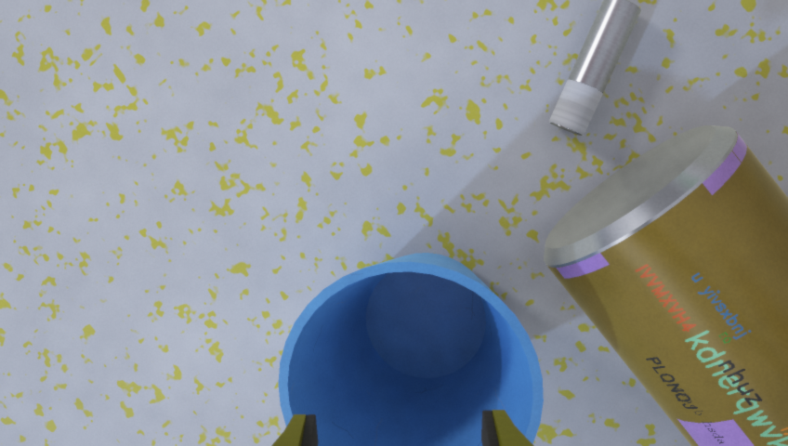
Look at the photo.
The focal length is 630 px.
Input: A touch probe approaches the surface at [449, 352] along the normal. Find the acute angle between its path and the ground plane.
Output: 90 degrees
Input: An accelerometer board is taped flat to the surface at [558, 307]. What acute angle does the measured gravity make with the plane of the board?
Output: 90 degrees
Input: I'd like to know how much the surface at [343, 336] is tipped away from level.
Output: 81 degrees
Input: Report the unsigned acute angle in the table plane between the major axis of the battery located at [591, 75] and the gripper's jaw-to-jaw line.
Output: 66 degrees
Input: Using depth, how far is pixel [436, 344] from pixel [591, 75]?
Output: 12.3 cm
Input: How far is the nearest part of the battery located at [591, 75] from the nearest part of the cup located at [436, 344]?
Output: 6.4 cm
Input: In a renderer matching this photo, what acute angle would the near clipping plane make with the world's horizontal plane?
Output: 11 degrees
